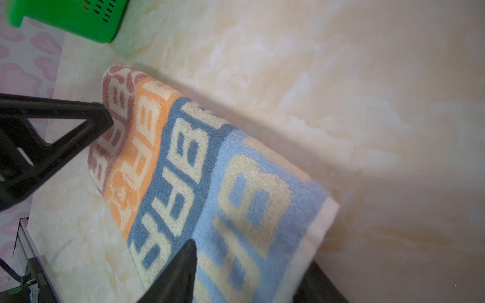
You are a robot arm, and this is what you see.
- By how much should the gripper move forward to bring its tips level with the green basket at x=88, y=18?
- 0.227m
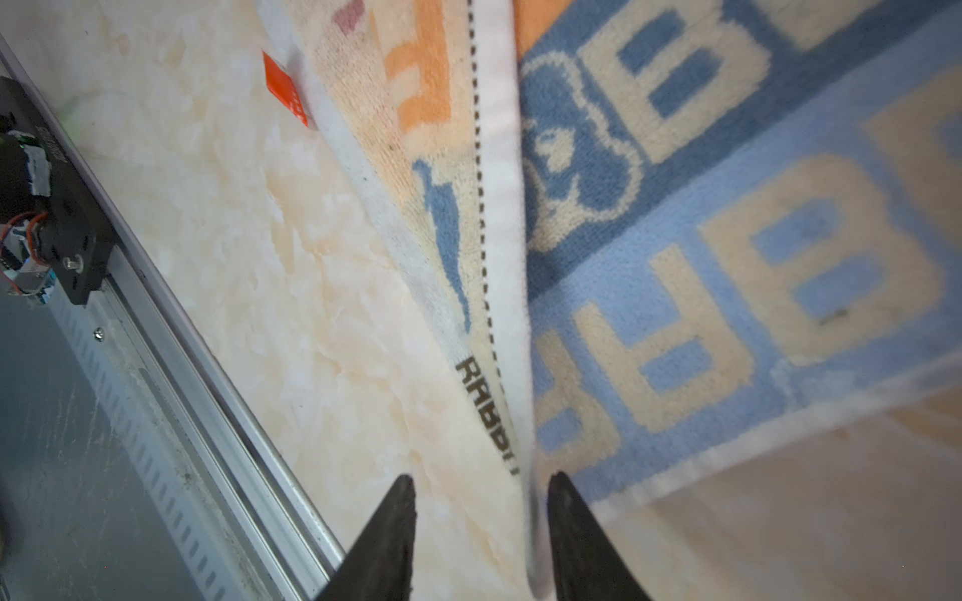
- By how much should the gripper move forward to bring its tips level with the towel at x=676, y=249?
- 0.034m
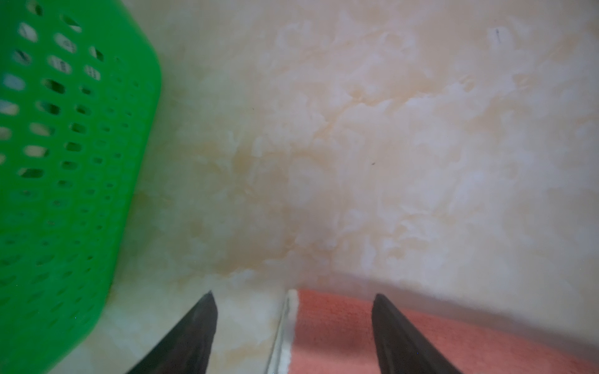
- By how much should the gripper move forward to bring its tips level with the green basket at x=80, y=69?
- 0.030m
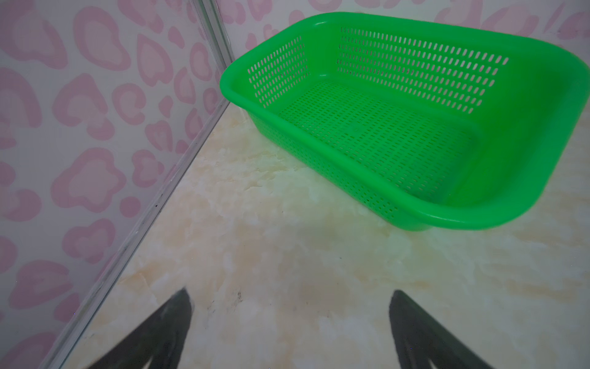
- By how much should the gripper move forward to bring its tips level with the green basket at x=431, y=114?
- 0.265m
